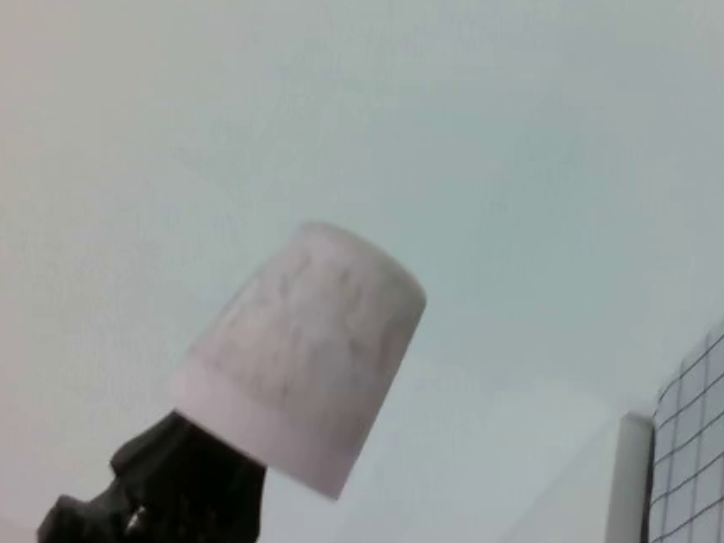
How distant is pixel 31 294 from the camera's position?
1098mm

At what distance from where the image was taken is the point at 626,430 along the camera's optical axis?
998mm

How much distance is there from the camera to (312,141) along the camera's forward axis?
0.838 meters

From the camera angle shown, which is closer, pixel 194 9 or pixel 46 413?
pixel 194 9

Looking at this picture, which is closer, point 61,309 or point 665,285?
point 665,285

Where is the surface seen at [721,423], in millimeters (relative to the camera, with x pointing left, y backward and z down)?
(-282, -795, 119)

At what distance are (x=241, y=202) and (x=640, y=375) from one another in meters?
0.410

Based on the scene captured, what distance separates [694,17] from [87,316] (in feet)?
2.305

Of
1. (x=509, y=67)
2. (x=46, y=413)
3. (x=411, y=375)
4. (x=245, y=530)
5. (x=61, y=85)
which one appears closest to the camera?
(x=245, y=530)

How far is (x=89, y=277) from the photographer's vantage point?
104.7 cm

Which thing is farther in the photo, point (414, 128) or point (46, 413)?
point (46, 413)

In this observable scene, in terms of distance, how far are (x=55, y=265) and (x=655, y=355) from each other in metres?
0.594

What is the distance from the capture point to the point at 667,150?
76.0cm

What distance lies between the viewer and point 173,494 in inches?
17.85

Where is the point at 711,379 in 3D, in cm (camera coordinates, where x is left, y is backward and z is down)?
(-29.0, -84.3, 9.0)

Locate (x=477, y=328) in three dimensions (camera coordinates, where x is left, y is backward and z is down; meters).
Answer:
(-0.110, -0.976, 0.055)

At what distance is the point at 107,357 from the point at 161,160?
0.344m

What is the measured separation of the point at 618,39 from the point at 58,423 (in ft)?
2.972

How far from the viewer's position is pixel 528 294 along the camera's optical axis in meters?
0.919

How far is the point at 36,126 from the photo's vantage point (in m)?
0.900

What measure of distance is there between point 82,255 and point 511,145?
0.460 meters

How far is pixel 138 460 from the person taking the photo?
45.5 centimetres

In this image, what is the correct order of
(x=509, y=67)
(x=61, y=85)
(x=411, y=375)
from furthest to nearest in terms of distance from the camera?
1. (x=411, y=375)
2. (x=61, y=85)
3. (x=509, y=67)
